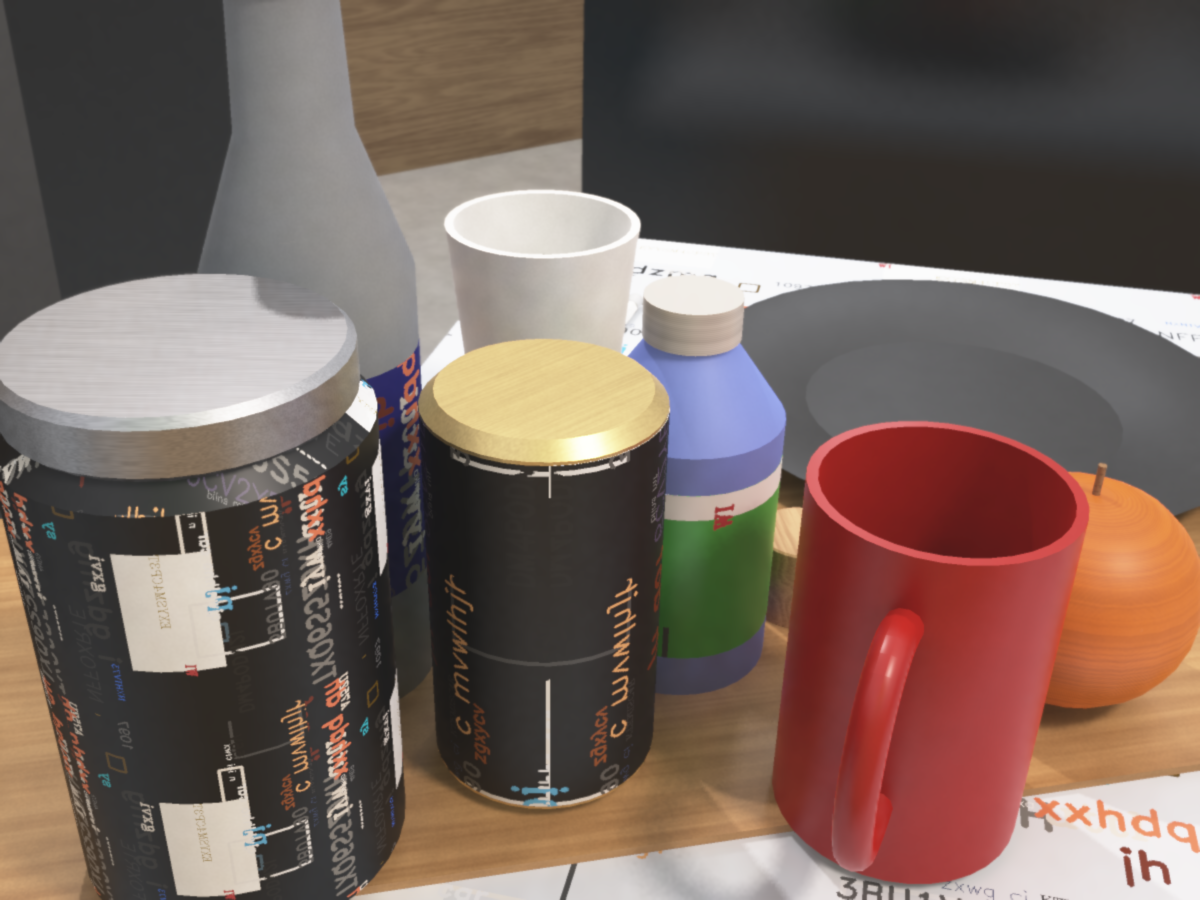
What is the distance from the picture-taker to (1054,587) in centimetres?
32.0

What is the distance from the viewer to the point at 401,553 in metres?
0.397

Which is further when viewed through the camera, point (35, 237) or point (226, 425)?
point (35, 237)

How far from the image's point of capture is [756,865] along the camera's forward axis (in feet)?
1.206

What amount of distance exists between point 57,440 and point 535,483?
0.359 ft

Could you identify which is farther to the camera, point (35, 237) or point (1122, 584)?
point (35, 237)

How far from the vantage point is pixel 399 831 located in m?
0.362

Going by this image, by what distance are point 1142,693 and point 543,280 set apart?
24.1cm

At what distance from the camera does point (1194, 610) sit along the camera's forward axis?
0.394 meters

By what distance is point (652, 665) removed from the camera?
1.240 ft

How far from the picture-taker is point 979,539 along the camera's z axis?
37.6 cm

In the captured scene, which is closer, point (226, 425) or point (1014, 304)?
point (226, 425)

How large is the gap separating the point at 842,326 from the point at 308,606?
0.418m

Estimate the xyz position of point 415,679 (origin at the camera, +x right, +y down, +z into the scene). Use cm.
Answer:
(-5.9, 7.4, 42.4)

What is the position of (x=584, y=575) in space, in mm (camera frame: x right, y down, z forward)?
(-4, 32, 338)

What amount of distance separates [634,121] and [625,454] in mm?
656

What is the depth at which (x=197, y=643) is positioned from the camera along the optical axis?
28.4 cm
